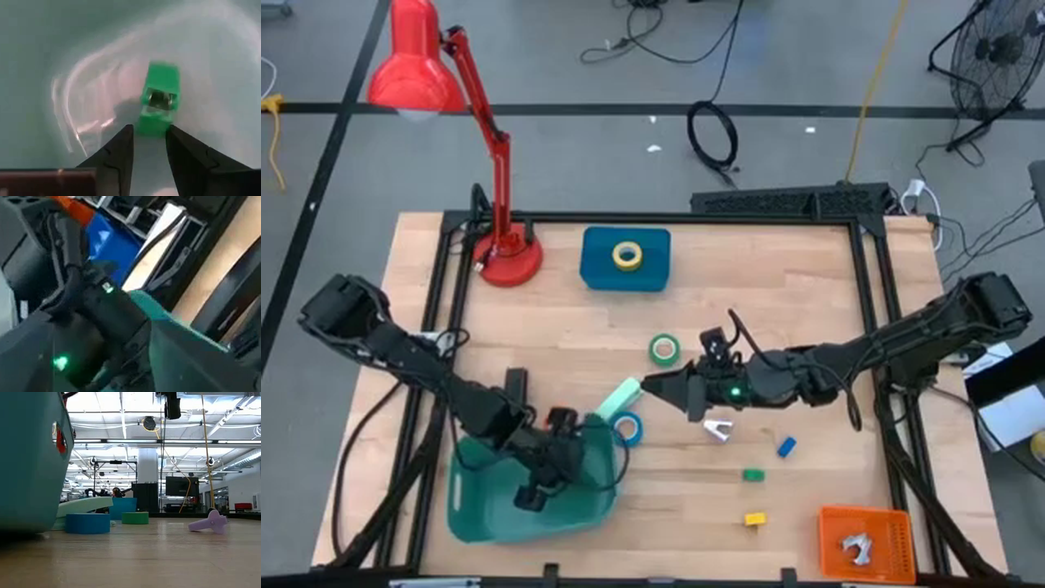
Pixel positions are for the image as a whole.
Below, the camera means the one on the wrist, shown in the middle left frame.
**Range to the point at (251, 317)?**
43.4 centimeters

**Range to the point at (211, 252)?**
56.9 centimeters

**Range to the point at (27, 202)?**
32.6 centimeters

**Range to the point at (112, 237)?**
221.5 centimeters

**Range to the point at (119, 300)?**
32.5 centimeters

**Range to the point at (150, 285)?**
59.1 centimeters

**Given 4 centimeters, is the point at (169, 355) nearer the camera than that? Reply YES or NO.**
NO

